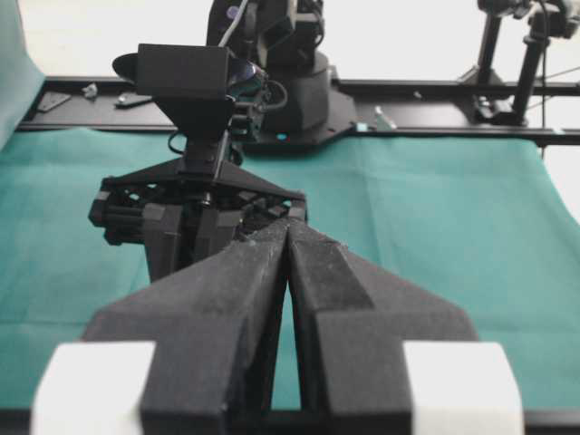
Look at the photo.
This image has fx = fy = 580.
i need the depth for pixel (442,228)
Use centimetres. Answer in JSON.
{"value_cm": 57}
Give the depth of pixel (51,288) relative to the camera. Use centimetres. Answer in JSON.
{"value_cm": 49}
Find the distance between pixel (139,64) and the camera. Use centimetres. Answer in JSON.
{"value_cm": 28}
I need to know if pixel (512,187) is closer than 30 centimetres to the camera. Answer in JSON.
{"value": false}
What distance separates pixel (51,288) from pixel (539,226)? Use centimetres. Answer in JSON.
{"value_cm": 46}
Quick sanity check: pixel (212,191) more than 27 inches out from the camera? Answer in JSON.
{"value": false}
